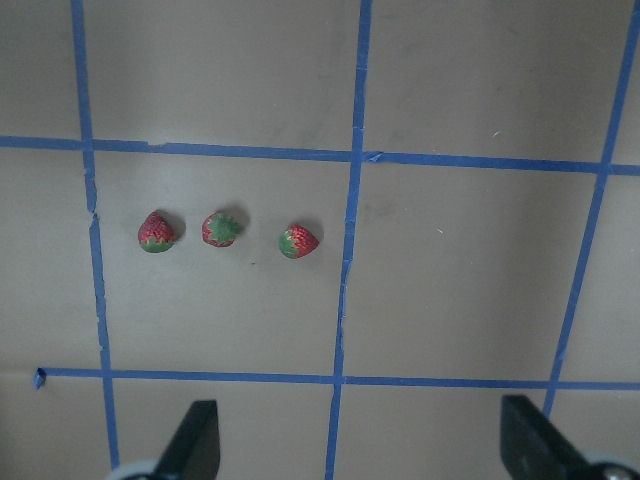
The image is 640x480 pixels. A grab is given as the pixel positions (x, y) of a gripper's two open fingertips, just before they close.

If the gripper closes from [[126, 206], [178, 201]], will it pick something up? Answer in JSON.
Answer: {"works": false, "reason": "misses"}

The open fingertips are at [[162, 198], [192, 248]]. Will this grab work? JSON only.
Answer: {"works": false, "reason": "slips"}

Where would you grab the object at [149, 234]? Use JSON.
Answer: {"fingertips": [[138, 210], [181, 252]]}

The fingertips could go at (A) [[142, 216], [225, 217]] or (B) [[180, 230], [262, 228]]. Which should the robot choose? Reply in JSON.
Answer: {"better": "B", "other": "finger_hits_object"}

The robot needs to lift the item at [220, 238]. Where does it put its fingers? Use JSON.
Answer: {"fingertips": [[197, 211], [245, 242]]}

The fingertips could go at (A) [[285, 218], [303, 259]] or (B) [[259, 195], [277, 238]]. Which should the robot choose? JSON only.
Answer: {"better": "A", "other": "finger_hits_object"}

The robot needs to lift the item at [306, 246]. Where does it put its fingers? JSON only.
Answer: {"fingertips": [[287, 214], [306, 260]]}

